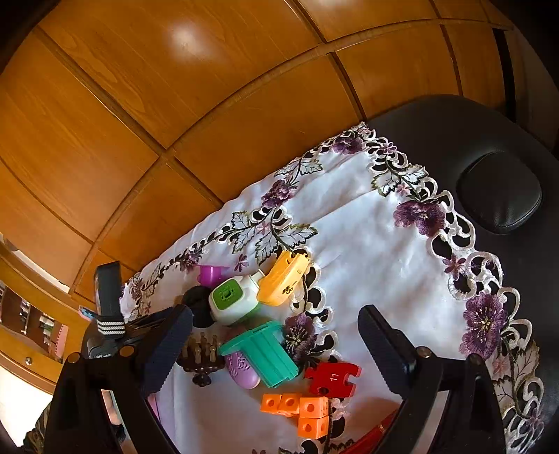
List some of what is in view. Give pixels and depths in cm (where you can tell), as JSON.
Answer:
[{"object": "black padded chair", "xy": [489, 182]}, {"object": "dark wooden rack", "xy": [203, 356], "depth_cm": 20.7}]

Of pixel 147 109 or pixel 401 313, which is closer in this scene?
pixel 401 313

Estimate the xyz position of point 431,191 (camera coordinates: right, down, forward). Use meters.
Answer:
(0.185, -0.062, 0.199)

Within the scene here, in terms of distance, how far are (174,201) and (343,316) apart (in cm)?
43.5

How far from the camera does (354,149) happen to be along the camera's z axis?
1.005 feet

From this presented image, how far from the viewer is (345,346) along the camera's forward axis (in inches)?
6.81

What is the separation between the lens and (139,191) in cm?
41.4

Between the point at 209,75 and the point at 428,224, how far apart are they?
408 mm

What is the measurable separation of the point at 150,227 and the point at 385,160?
53.7 cm

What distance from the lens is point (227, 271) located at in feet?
1.04

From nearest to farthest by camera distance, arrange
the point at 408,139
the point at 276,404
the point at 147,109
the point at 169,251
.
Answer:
the point at 276,404 → the point at 408,139 → the point at 147,109 → the point at 169,251

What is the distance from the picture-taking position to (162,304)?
368mm

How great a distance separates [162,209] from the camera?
0.46m

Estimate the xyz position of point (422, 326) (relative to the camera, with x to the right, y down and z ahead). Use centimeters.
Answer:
(12.6, 7.0, 14.3)

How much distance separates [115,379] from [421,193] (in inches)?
11.73

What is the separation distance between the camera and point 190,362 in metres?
0.20

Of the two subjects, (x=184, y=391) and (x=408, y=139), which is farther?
(x=408, y=139)

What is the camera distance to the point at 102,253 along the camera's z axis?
1.666ft
